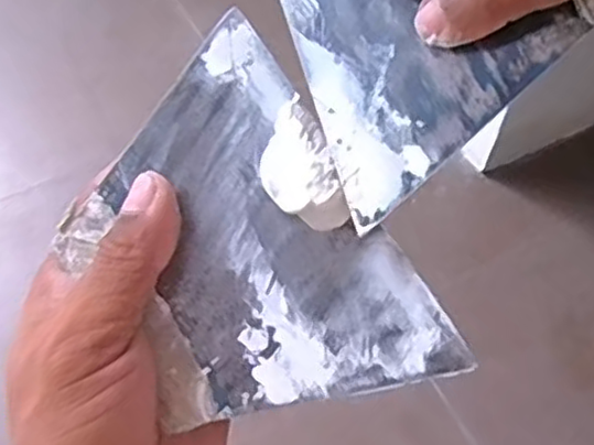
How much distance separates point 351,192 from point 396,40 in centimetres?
5.0

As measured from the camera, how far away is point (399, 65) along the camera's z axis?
234 millimetres

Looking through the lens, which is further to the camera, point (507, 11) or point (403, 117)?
point (403, 117)

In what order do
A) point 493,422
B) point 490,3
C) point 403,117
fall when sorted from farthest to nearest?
1. point 493,422
2. point 403,117
3. point 490,3

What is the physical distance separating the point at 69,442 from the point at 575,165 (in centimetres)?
77.0

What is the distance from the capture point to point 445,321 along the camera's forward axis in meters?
0.239

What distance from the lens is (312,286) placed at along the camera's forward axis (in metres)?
0.249

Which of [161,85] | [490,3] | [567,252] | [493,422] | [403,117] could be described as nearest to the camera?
[490,3]

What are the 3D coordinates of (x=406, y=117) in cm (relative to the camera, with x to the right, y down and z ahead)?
(3.4, -3.3, 23.2)

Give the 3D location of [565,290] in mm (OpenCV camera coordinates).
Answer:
(287, 72, 794)

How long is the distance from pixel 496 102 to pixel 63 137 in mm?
748

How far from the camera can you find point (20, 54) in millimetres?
934

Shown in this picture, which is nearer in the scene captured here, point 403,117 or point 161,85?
point 403,117

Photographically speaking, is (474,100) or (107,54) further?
(107,54)

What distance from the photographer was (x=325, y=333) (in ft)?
0.808

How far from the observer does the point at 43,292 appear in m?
0.259

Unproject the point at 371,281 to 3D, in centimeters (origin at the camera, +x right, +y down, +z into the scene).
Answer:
(2.5, 1.9, 24.5)

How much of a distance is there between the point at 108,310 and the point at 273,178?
68mm

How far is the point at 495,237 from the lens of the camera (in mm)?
811

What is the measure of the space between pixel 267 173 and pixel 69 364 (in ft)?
0.284

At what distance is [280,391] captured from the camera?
0.247 metres

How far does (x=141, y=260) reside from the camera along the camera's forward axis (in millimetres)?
244
